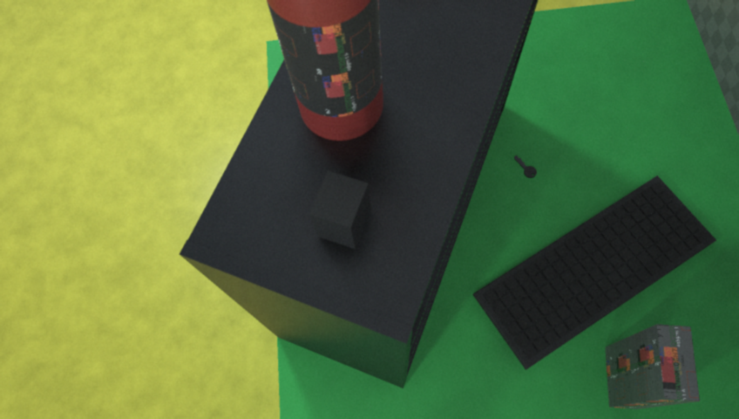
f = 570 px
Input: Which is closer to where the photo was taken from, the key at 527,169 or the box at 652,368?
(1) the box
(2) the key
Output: (1)
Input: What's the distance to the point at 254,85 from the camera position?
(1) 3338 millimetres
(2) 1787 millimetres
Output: (2)
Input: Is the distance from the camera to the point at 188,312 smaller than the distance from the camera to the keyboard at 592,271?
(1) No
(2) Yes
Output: (1)
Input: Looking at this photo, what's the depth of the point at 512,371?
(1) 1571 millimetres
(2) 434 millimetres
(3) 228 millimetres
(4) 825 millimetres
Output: (4)
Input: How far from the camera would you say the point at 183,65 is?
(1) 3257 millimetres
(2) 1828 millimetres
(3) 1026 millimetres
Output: (2)
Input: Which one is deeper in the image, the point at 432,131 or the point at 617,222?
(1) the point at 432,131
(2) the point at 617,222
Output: (2)
